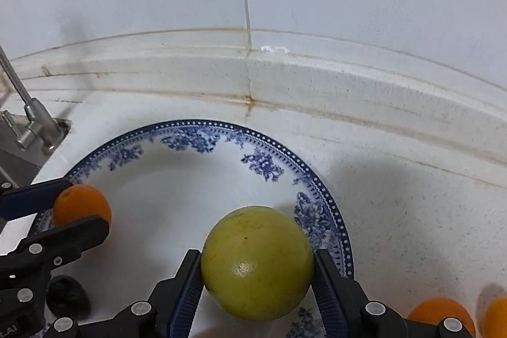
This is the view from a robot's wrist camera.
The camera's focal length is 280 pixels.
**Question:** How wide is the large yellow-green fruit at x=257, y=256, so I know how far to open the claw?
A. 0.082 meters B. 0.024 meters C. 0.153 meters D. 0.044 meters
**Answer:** D

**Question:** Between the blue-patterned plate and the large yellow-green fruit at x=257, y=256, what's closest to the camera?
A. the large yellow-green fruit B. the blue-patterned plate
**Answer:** A

